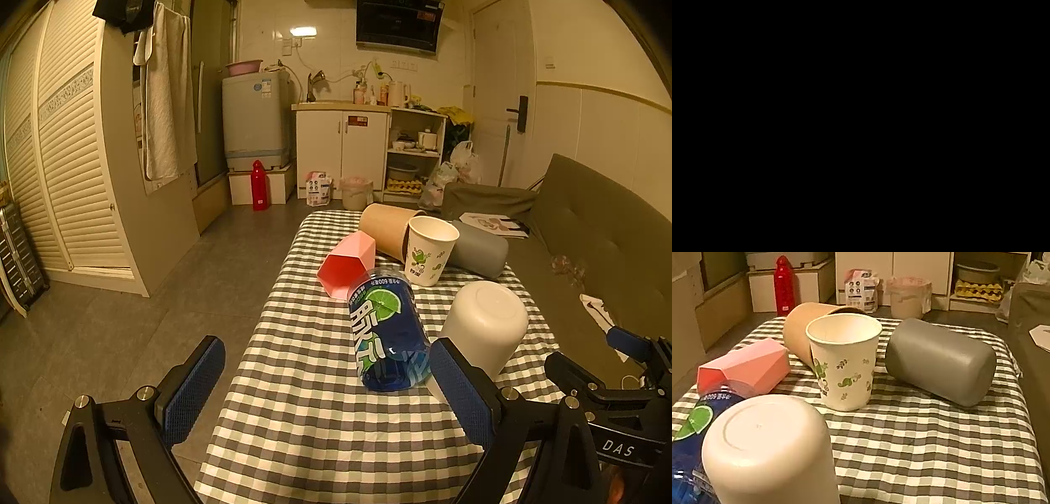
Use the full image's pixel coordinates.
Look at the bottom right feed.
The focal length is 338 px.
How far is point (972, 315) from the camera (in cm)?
198.3
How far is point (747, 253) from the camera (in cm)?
177.1
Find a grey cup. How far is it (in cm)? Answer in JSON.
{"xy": [939, 368], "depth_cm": 33.0}
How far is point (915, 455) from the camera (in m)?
0.294
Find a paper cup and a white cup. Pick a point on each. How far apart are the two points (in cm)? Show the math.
Paper cup: at (844, 365), depth ≈ 30.0 cm
White cup: at (776, 493), depth ≈ 14.5 cm
Offset across the image ≈ 8.7 cm
Depth offset = 30.0 - 14.5 = 15.5 cm
Total distance = sqrt(offset across the image^2 + depth offset^2) = sqrt(8.7^2 + 15.5^2) = 17.8 cm
